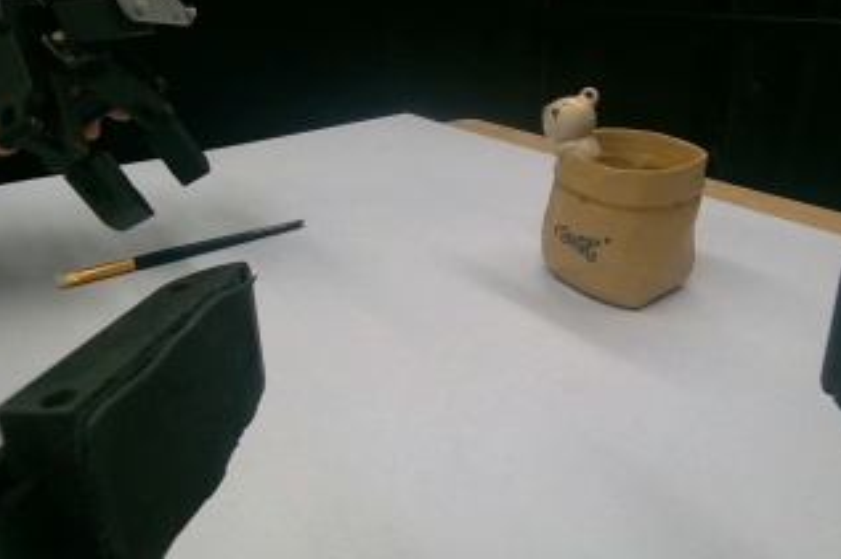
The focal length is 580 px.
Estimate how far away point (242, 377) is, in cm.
8.0
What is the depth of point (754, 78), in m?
1.477
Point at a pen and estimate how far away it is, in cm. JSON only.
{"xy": [149, 260], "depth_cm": 35.6}
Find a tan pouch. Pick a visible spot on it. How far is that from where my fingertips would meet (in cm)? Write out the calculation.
Where the fingertips would meet: at (533, 274), depth ≈ 11.2 cm
Tan pouch: at (622, 207), depth ≈ 28.2 cm
Forward = object depth − fingertip depth = 28.2 − 11.2 = 17.0 cm
Right of the fingertips ≈ 5.7 cm
Down from the fingertips ≈ -2.3 cm
Distance = √(forward² + right² + down²) = √(17.0² + 5.7² + (-2.3)²) = 18.1 cm
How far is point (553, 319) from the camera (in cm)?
30.1
